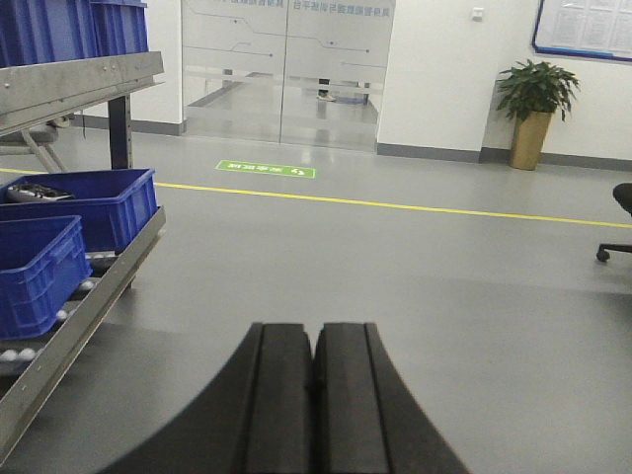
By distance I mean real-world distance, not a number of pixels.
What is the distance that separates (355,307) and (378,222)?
1014 millimetres

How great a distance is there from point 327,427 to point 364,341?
2.8cm

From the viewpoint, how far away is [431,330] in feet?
6.054

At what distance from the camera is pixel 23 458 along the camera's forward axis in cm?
117.1

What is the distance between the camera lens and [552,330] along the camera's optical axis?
75.45 inches

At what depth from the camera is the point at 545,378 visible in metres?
1.632

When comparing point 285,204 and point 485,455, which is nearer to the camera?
point 485,455

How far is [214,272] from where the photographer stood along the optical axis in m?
2.133

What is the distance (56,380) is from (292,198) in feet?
7.262

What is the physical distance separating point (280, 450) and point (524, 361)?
1.859 m

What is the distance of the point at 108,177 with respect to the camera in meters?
1.700

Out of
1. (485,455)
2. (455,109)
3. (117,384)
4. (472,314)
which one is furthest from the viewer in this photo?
(455,109)

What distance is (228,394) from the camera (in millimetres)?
94

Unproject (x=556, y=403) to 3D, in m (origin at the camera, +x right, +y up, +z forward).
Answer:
(0.776, -0.582, 1.522)

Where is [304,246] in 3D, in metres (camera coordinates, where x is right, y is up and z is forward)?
(-0.008, -0.155, 2.467)

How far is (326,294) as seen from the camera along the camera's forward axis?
202.6 cm

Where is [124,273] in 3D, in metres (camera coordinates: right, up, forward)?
(-0.525, -0.165, 1.413)

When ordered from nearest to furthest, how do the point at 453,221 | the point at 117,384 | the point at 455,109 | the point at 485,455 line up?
the point at 485,455
the point at 117,384
the point at 453,221
the point at 455,109

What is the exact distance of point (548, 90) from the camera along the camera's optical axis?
4.166 meters

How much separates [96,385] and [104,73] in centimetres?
88.2

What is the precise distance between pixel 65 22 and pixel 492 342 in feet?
5.472

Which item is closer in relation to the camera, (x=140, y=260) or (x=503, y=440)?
(x=503, y=440)

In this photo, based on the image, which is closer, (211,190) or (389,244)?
(389,244)
